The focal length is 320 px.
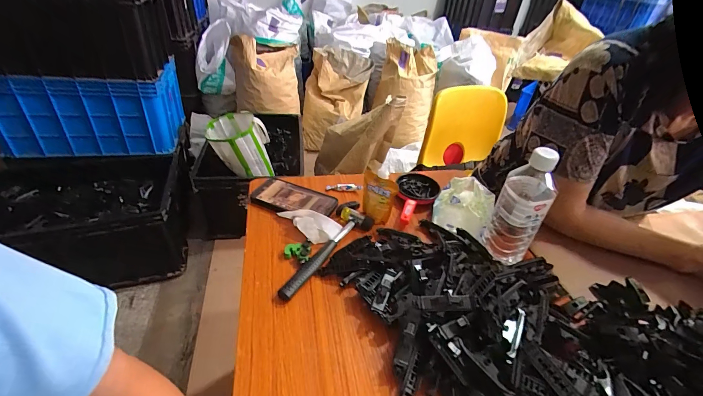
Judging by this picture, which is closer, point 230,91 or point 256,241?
point 256,241

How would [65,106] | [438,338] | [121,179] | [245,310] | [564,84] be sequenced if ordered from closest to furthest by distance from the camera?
[438,338] < [245,310] < [564,84] < [65,106] < [121,179]

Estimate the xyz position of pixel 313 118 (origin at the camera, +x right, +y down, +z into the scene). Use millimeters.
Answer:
(-246, -521, 2110)

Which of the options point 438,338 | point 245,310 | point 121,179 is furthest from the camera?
point 121,179

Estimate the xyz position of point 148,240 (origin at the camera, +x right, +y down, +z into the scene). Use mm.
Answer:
(-744, 157, 1184)

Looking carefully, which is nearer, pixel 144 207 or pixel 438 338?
pixel 438 338

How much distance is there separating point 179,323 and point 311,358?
3.132 feet

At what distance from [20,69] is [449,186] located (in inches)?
59.27

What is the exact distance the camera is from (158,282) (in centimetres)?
125.4

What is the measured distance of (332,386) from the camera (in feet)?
1.240

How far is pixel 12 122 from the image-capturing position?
3.944 ft

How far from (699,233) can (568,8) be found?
3.420 feet

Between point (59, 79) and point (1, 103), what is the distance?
0.710 ft

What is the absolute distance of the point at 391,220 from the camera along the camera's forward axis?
25.13 inches

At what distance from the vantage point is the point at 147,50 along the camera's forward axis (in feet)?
4.229

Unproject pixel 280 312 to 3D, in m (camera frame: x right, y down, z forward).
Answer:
(-0.100, 0.161, 0.452)

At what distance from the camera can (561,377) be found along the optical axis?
0.372m

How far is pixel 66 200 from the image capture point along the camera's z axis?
131.0cm

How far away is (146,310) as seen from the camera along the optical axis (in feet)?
3.880

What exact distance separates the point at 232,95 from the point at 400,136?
119.1cm

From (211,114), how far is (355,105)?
1.006 meters

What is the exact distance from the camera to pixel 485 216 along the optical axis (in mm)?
587
